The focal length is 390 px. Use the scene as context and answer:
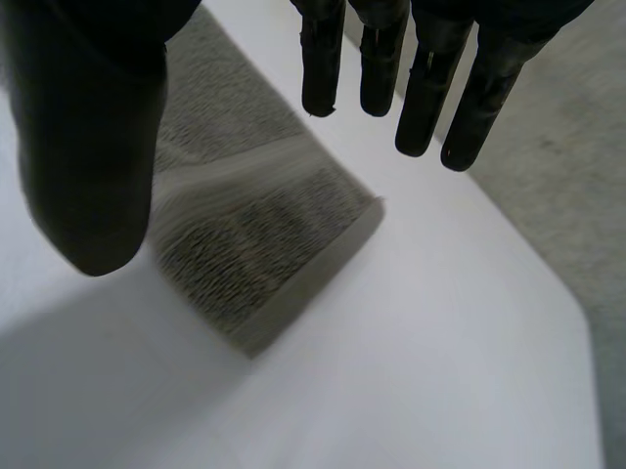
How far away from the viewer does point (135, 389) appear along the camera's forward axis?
15.8 centimetres

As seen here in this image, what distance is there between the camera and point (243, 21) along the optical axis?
1.435 feet

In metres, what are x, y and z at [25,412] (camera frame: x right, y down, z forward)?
(-0.099, 0.063, 0.133)

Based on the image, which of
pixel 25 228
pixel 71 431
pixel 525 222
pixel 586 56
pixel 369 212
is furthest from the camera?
pixel 525 222

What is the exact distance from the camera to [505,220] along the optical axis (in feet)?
1.898

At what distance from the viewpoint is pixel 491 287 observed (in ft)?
1.346

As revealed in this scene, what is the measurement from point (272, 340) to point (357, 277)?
3.64 inches

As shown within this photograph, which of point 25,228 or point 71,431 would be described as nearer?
point 71,431

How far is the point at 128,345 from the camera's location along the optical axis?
16.5 cm

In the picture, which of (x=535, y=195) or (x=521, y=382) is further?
(x=535, y=195)

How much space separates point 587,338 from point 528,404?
260 mm

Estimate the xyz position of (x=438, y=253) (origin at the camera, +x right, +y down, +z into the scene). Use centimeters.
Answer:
(12.6, 2.2, 37.6)

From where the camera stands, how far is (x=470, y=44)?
52.9cm

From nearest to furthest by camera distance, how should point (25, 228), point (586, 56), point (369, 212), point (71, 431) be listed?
1. point (71, 431)
2. point (25, 228)
3. point (369, 212)
4. point (586, 56)

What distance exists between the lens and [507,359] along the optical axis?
352mm

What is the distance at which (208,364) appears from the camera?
0.182 metres

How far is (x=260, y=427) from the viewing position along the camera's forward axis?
0.592ft

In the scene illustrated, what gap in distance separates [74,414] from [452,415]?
0.762ft

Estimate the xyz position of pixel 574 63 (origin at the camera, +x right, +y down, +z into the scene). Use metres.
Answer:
(0.335, -0.212, 0.483)

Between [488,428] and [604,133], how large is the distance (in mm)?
424

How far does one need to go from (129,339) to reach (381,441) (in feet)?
0.489

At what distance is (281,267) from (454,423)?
0.531ft

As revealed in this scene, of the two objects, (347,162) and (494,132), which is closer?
(347,162)
